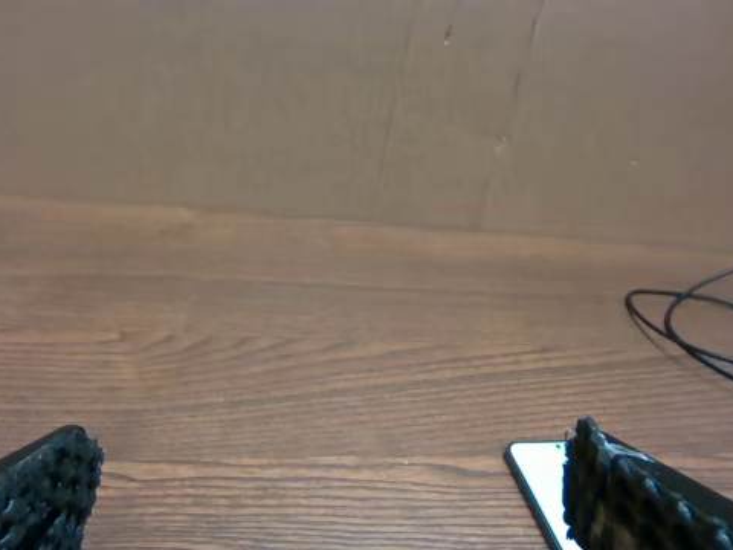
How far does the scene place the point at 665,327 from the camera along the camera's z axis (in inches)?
20.66

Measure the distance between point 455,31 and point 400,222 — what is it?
231mm

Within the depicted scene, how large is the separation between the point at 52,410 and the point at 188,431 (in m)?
0.087

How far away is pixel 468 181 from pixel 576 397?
1.083ft

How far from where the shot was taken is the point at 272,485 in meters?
0.281

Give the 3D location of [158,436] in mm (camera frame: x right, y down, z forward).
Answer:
(-128, 99, 296)

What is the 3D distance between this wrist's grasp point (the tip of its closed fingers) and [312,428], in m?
0.239

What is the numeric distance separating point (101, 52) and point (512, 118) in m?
0.471

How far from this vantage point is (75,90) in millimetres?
512

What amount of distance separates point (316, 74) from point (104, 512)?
467 mm

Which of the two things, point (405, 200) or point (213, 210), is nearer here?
point (213, 210)

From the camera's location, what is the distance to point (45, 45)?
1.598 feet

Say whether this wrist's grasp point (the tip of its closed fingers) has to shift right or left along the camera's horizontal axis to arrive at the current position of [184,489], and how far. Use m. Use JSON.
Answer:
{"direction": "left", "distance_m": 0.094}

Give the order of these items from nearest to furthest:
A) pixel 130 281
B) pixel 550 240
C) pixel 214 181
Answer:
pixel 130 281 < pixel 214 181 < pixel 550 240

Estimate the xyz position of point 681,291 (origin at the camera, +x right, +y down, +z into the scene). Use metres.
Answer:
(0.377, 0.019, 0.615)

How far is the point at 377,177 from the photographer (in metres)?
0.620

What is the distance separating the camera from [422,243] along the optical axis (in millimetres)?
612

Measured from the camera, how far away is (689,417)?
1.323 feet

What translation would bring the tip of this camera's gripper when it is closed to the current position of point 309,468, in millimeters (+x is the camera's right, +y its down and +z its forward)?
(-28, 82, 201)

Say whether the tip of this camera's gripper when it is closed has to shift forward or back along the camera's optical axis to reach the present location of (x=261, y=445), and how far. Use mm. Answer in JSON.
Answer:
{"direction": "forward", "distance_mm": 209}

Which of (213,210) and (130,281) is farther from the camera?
(213,210)

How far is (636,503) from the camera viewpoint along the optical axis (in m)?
0.077

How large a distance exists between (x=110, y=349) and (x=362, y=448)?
0.198 meters

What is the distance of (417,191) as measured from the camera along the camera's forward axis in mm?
639

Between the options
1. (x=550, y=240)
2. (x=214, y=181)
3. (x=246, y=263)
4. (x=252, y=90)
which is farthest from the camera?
(x=550, y=240)

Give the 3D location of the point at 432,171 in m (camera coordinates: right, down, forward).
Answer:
(0.082, -0.129, 0.630)
